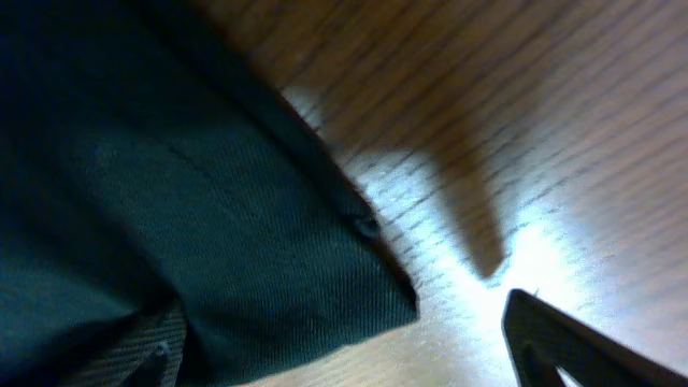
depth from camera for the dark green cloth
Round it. 7 cm
